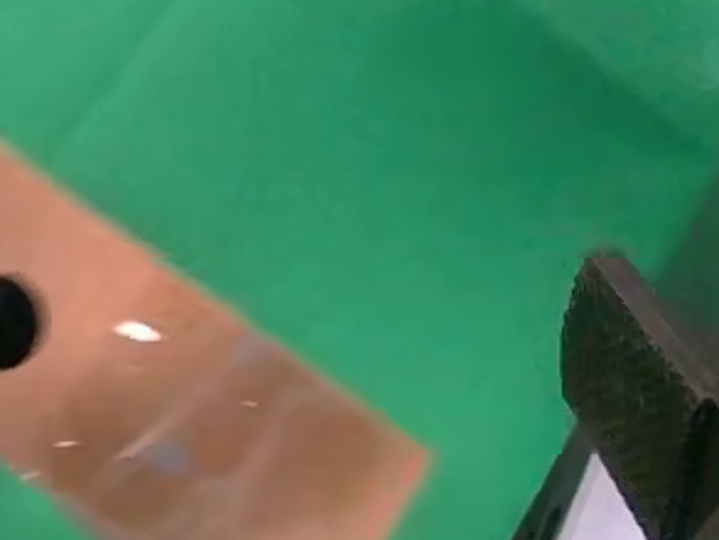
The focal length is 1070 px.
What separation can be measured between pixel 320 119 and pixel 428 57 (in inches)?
2.54

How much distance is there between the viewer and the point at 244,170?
478 mm

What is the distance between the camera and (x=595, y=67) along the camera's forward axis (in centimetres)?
55.5

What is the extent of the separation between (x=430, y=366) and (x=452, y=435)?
0.106 ft

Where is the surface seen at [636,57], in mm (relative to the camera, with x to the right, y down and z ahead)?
(135, -107, 565)

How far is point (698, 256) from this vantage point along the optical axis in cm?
58.6

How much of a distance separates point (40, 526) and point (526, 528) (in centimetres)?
22.1

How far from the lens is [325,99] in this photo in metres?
0.50

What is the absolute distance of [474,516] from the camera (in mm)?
503

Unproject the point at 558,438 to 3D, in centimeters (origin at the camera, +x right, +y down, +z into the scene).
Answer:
(8.9, 7.8, 52.5)

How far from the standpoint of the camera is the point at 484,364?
0.51 metres

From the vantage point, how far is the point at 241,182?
0.48 meters

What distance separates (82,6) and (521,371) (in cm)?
26.2

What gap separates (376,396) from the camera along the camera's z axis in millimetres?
493

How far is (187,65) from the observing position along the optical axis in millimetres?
472

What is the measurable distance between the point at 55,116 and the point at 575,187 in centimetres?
25.2

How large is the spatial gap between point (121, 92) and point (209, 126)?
42 mm

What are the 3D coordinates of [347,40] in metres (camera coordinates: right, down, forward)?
(-0.007, -0.107, 0.504)
